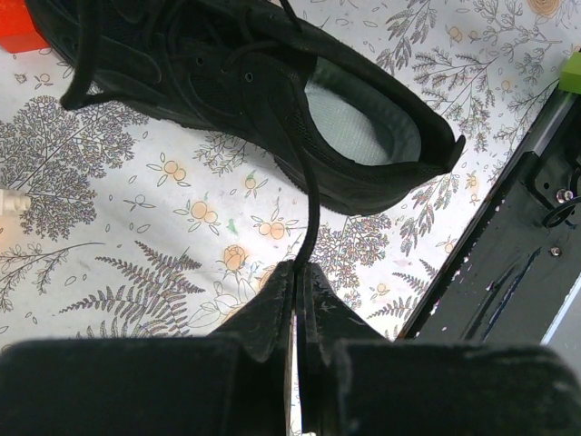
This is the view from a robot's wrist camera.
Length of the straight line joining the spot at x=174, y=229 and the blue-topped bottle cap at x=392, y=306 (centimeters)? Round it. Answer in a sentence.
This photo doesn't show any blue-topped bottle cap.
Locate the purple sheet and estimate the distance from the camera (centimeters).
I can't find the purple sheet in this picture.
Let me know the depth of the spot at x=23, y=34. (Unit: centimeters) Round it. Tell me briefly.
Maybe 24 centimeters.
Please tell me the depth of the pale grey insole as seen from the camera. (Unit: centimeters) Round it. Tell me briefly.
Approximately 27 centimeters.
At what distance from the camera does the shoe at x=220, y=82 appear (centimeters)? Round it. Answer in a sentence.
It's 21 centimeters away.
